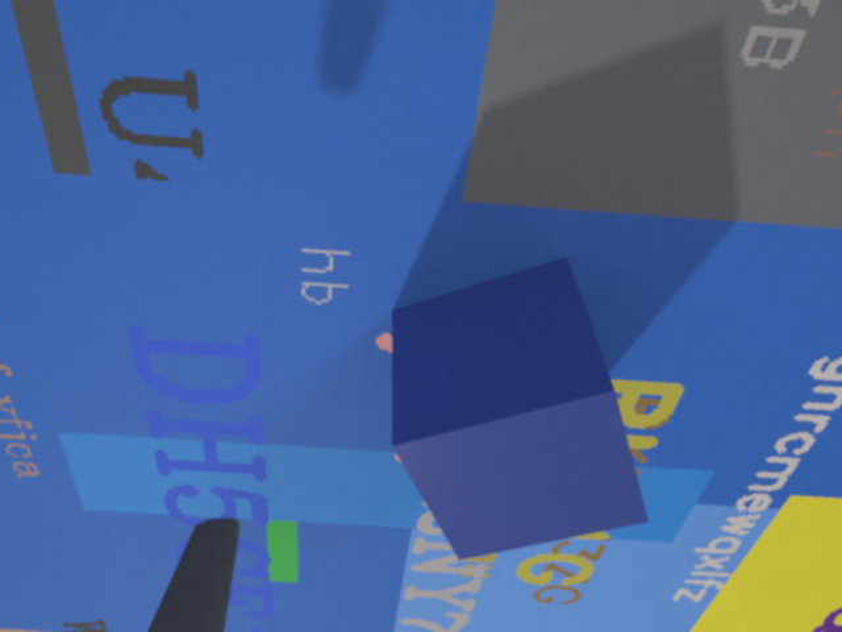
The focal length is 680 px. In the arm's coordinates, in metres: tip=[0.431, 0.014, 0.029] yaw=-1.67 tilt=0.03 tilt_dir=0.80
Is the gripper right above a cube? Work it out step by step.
Cube: at (511, 415)
Where the gripper would land: (543, 479)
Offset right in the picture ≈ -0.008 m
Offset up in the picture ≈ 0.016 m
Picture right, in the arm's axes = (cos(yaw), sin(yaw)) = (cos(-1.67), sin(-1.67)) = (-0.099, -0.995)
Picture up, in the arm's axes = (-sin(yaw), cos(yaw)) = (0.995, -0.099)
Move = offset right · picture right + offset up · picture up = -0.008 · (-0.099, -0.995) + 0.016 · (0.995, -0.099) = (0.017, 0.006) m
Goal = tip + move = (0.431, 0.014) + (0.017, 0.006) = (0.448, 0.020) m
Length of the move = √(0.017² + 0.006²) = 0.018 m
Lined up (within 0.02 m)? 0.018 < 0.02, so yes
